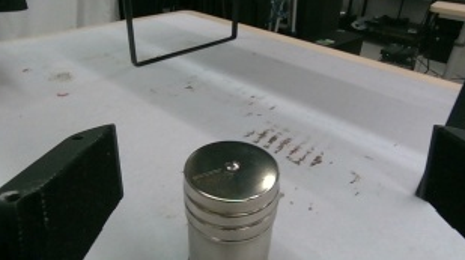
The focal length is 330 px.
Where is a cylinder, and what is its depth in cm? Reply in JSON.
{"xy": [230, 172], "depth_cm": 13.6}
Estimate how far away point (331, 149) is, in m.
0.292
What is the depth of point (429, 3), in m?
2.808
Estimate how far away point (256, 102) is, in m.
0.360
